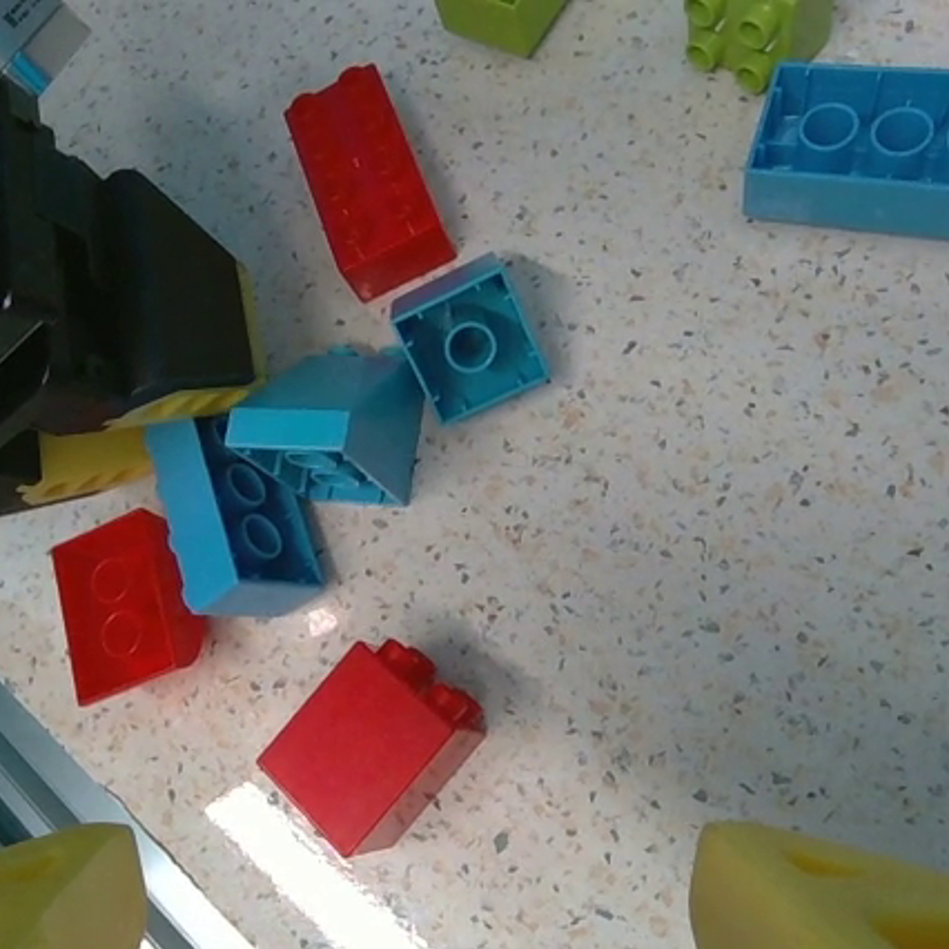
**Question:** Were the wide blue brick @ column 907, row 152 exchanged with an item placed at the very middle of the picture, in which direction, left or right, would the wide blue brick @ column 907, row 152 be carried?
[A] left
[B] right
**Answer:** [A]

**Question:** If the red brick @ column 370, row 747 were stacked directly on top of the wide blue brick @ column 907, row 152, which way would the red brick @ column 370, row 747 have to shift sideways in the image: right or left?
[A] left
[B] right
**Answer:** [B]

